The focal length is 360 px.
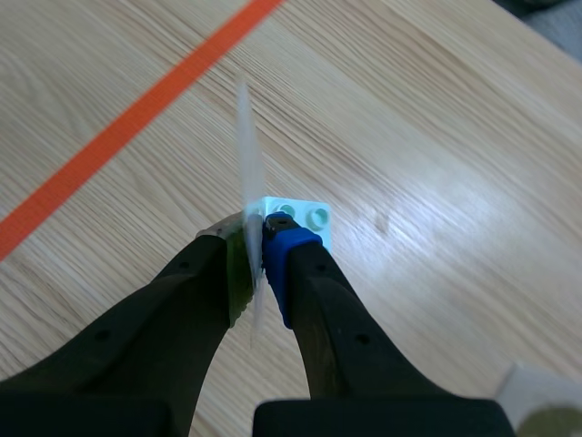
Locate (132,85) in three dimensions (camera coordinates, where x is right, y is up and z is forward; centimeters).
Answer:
(-12.6, 10.1, 27.1)

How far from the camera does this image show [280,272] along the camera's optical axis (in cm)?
10.8

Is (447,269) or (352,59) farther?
(352,59)

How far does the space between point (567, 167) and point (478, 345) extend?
167 millimetres

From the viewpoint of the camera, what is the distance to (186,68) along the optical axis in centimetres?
27.9

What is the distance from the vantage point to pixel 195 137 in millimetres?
265

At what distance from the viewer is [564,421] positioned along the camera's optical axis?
237 millimetres

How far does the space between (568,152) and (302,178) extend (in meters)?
0.225

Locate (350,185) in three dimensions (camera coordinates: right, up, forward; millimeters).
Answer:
(41, 23, 267)

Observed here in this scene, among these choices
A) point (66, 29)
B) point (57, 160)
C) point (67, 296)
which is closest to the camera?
point (67, 296)

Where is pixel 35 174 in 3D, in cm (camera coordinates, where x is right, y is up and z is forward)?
(-18.3, 3.0, 24.7)

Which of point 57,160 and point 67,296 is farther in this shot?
point 57,160

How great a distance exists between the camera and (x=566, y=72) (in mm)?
312

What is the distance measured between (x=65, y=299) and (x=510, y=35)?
41.7 centimetres

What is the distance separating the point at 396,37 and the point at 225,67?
14.9 cm

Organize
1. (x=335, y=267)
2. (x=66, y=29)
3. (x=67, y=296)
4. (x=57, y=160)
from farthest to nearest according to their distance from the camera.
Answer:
1. (x=66, y=29)
2. (x=57, y=160)
3. (x=67, y=296)
4. (x=335, y=267)

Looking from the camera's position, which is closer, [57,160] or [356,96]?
[57,160]

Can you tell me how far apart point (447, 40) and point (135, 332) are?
1.125 feet

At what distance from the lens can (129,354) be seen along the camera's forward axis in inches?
2.46

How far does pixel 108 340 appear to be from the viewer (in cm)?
6.3

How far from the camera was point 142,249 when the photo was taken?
24.1 centimetres

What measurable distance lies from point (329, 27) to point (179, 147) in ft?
0.538

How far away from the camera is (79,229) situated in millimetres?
240
